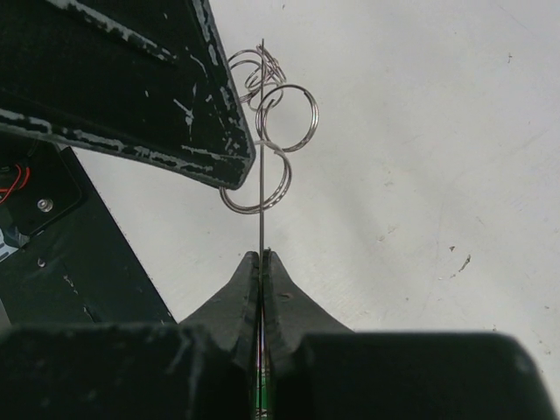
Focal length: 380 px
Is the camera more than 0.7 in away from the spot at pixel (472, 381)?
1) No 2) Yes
2)
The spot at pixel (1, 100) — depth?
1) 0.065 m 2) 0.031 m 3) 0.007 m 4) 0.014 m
1)
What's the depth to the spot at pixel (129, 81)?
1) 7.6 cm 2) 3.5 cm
1)
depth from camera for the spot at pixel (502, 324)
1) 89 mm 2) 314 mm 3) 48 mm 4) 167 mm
2)
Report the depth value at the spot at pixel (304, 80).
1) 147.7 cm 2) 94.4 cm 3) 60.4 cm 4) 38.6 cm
4)
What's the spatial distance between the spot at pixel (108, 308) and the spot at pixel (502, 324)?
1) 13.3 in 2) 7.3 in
1)
